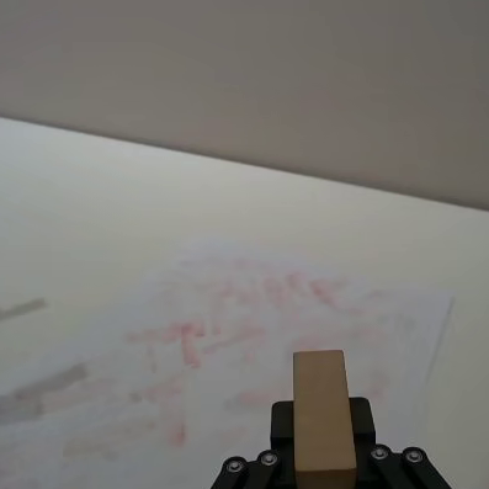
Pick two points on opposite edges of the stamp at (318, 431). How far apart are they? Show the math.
Actual size ~ 1.8 cm
Endpoints: (293, 433), (353, 430)
Size in pixels = sqrt((353 - 293)**2 + (433 - 430)**2) = 60 px
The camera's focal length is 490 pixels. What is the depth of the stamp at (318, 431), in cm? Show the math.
Depth = focal length * actual size / size in pixels = 490 * 1.8 / 60 = 14.7 cm
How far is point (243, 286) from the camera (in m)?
0.347
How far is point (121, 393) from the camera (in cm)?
26.1
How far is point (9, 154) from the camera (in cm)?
53.4
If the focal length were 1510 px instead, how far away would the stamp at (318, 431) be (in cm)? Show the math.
Depth = focal length * actual size / size in pixels = 1510 * 1.8 / 60 = 45.3 cm
